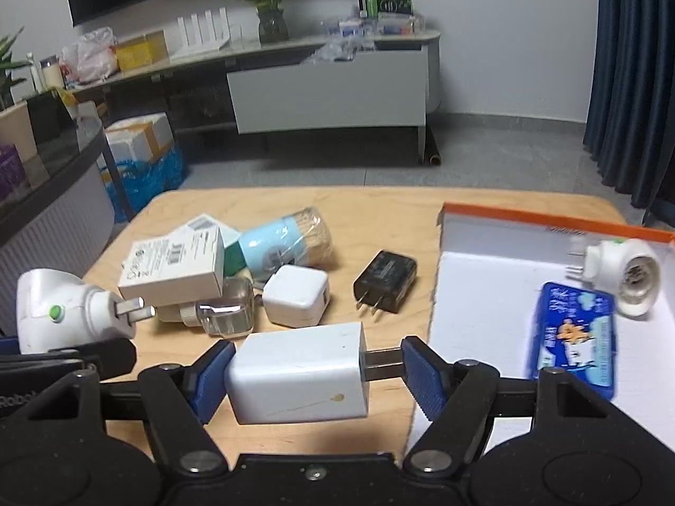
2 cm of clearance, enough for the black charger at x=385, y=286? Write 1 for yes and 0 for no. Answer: 0
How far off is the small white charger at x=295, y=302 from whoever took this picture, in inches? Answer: Its depth is about 10.9 in.
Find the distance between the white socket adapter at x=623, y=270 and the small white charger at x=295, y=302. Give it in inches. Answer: Around 9.8 in.
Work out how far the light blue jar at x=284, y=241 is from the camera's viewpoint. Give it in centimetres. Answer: The light blue jar at x=284, y=241 sits about 31.6 cm away.
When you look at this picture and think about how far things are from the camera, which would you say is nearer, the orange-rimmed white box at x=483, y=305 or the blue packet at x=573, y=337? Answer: The blue packet is nearer the lens.
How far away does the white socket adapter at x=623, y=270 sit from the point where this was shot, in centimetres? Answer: Close to 23.1 cm.
